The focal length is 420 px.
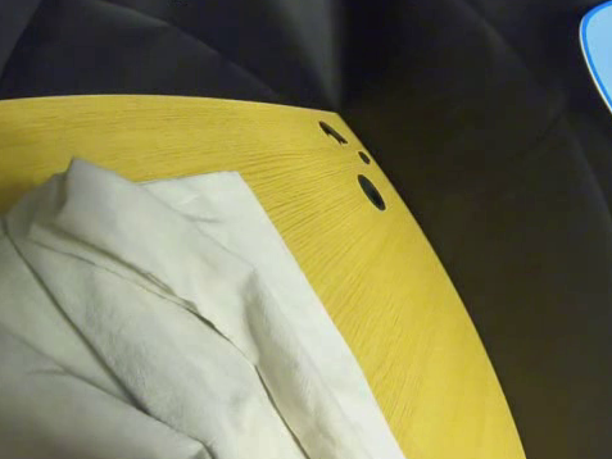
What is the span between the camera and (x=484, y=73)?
1.555 feet

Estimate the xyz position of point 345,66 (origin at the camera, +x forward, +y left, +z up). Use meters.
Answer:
(0.617, -0.076, 0.301)

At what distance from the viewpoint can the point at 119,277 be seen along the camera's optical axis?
0.451 feet

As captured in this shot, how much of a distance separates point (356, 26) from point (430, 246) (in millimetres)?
399

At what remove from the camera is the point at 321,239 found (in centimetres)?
32.6

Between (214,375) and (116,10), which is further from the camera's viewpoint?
(116,10)

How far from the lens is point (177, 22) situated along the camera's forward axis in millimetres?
494

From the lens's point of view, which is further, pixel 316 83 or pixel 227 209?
pixel 316 83

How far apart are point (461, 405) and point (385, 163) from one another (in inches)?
16.15

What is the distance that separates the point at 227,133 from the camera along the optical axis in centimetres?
30.5

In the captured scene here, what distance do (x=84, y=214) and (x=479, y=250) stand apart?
565 mm

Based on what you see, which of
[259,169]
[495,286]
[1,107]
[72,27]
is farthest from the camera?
[495,286]

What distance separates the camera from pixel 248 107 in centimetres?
37.2

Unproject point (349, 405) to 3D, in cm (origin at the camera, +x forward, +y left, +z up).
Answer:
(22.3, -3.0, -11.6)

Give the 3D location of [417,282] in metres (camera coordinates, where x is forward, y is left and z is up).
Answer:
(0.473, -0.134, -0.066)

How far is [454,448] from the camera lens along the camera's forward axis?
0.336 m

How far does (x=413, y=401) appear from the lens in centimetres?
30.8

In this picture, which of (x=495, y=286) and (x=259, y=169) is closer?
(x=259, y=169)

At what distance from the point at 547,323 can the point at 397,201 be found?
305 millimetres

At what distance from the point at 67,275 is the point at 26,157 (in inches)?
2.74

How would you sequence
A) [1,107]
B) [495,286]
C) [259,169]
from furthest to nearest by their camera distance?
1. [495,286]
2. [259,169]
3. [1,107]

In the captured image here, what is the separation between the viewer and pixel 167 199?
19.7 cm

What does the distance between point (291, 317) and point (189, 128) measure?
15.7 cm
